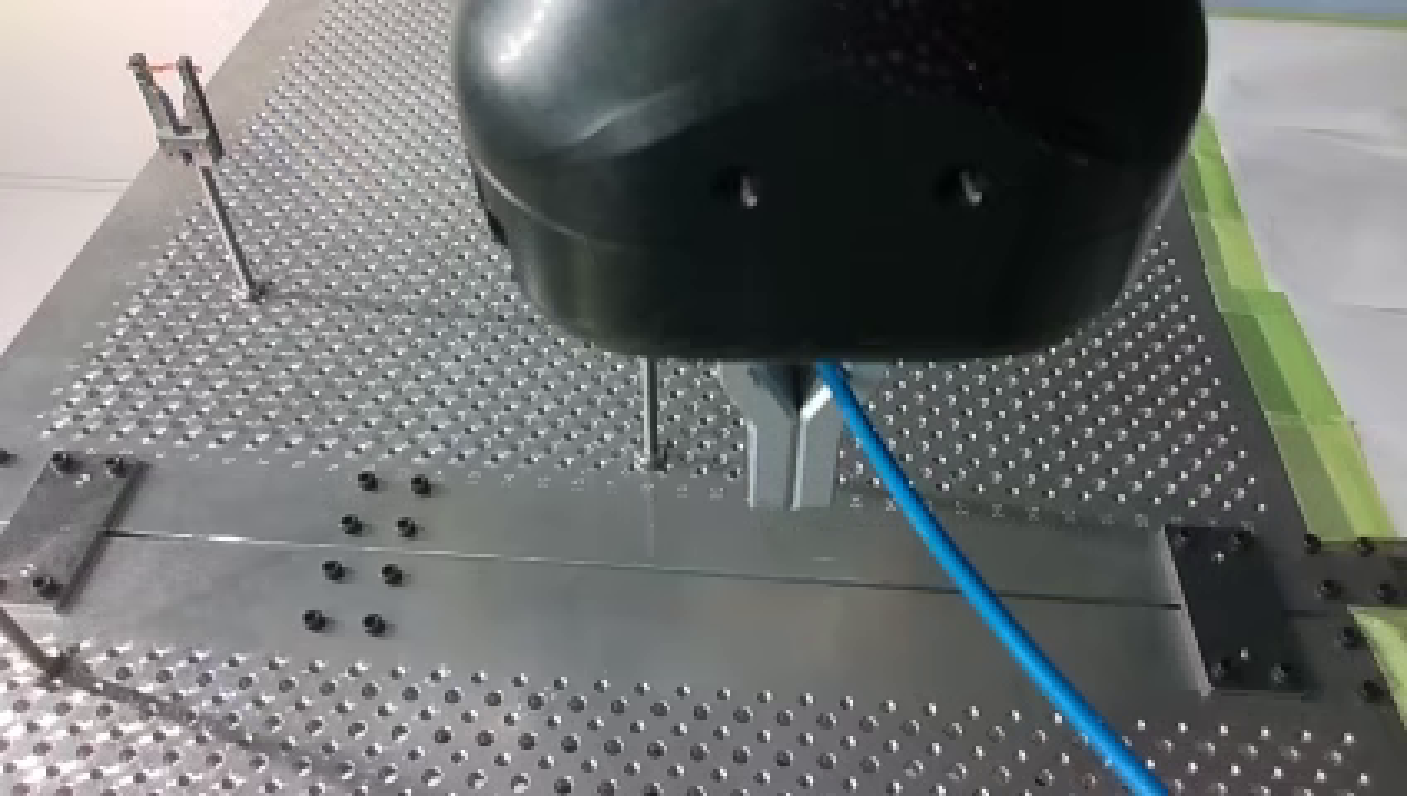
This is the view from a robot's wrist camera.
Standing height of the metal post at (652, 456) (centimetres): 7
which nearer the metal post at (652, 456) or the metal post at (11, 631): metal post at (11, 631)
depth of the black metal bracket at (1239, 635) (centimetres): 52
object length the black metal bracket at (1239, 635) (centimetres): 9
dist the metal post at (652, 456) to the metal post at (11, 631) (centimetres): 32
